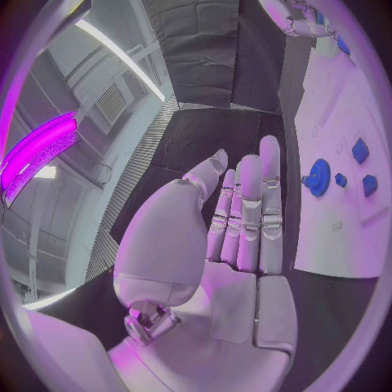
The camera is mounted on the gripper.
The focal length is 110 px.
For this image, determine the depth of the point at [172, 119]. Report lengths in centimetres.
About 125.7 cm

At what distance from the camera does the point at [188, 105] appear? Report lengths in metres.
About 1.279 m

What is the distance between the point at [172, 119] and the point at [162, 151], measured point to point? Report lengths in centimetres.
About 42.1 cm

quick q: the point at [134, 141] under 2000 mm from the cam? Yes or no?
Yes

